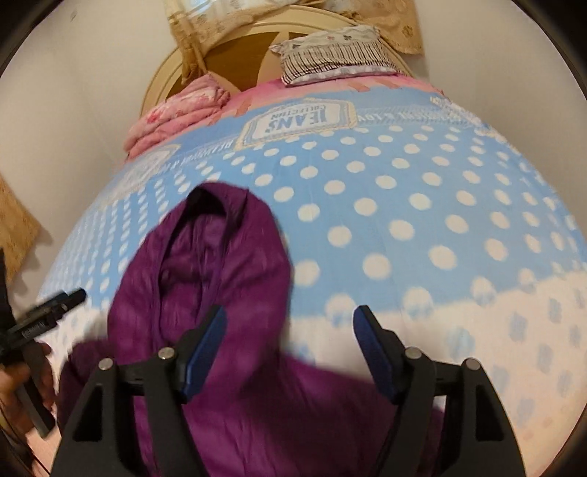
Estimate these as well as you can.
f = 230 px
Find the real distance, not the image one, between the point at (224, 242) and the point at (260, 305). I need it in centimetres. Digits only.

8.5

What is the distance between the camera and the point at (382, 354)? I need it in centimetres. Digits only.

7.2

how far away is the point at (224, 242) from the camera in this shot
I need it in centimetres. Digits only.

23.5

